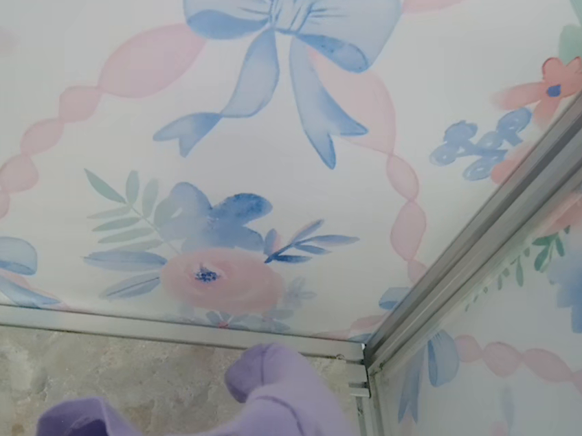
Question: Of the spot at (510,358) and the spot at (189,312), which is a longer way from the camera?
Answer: The spot at (189,312) is the more distant one.

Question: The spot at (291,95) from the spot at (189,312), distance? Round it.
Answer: Approximately 0.32 m.

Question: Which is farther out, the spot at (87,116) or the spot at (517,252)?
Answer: The spot at (517,252), by depth.

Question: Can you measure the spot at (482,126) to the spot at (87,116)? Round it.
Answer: About 0.32 m apart.

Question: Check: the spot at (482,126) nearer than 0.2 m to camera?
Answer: No

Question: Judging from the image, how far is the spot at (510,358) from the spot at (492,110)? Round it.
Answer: They're about 0.22 m apart.

